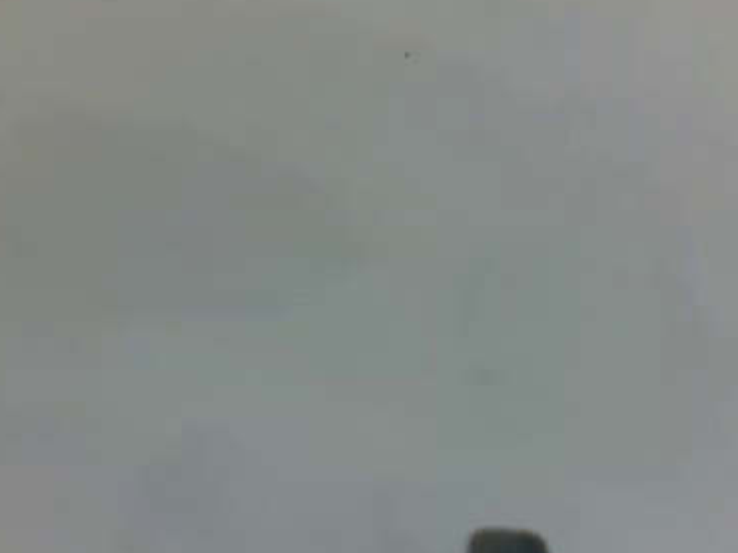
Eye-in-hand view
The scene depth at point (x=677, y=200) is 49.2 centimetres.
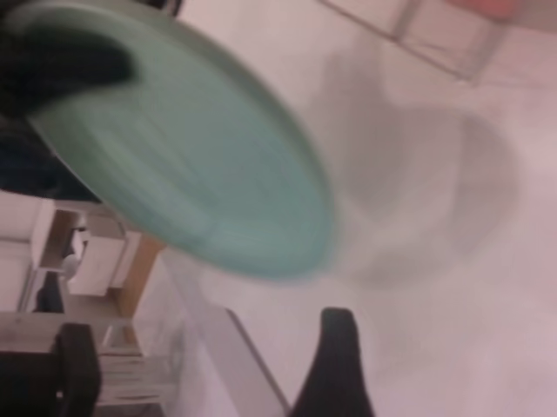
The scene depth at point (x=351, y=178) is 40.8 centimetres.
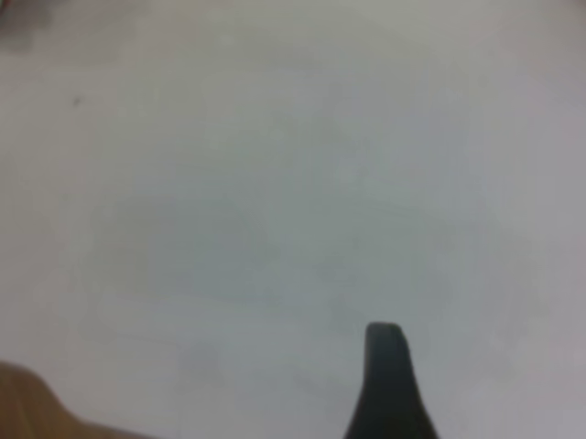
The scene depth at point (x=280, y=416) is 41.2 centimetres.
